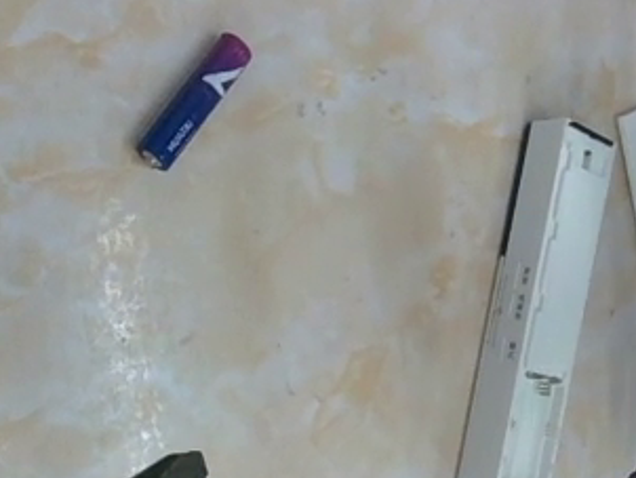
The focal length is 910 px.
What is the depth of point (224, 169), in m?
0.266
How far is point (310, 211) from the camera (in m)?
0.285
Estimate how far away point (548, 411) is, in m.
0.336
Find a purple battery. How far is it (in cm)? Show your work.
Position in the image: (209, 83)
Edge pixels: (147, 163), (241, 41)
Size in pixels = sqrt((241 - 147)^2 + (163 - 41)^2) = 154 px
Physical size ≈ 4.4 cm
Distance from the camera = focal length * physical size / size in pixels = 910 * 4.4 / 154 = 26.0 cm
